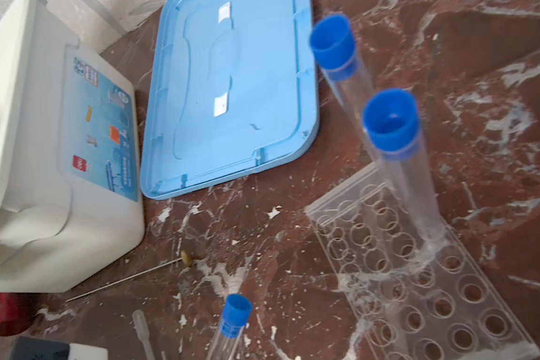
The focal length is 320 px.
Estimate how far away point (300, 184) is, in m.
0.30
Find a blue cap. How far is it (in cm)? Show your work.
Pixel: (334, 46)
Edges: (313, 54), (355, 43)
Size in pixels = √((355 - 313)² + (54 - 43)²) = 43 px
Real size ≈ 1.5 cm
Distance = focal length · real size / size in pixels = 320 · 1.5 / 43 = 11.2 cm
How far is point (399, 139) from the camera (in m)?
0.10
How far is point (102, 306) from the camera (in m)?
0.41
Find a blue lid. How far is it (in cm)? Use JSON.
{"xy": [233, 111], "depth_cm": 37.1}
